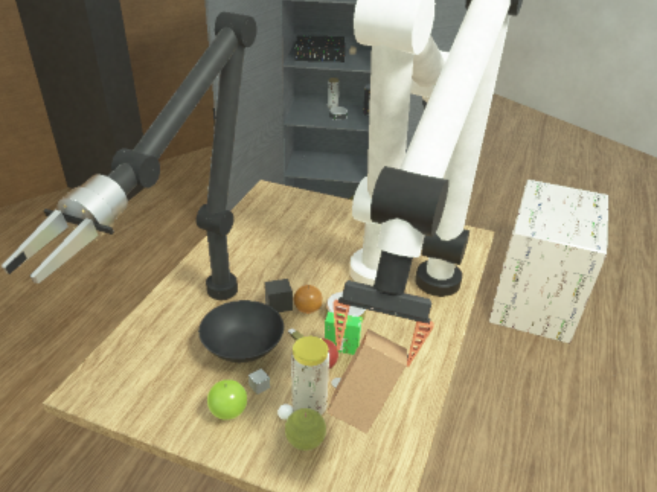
<question>What's the z-distance of the block @ column 279, row 294 from the camera, in cm? Leave out the unit.</question>
<answer>122.6</answer>
<question>Hey, which is nearer the camera, the jar @ column 310, row 373 or the box @ column 349, row 332?</question>
<answer>jar</answer>
<question>Of the point at column 487, row 110 and the point at column 436, row 282, is the latter farther from the camera?</question>
<answer>yes</answer>
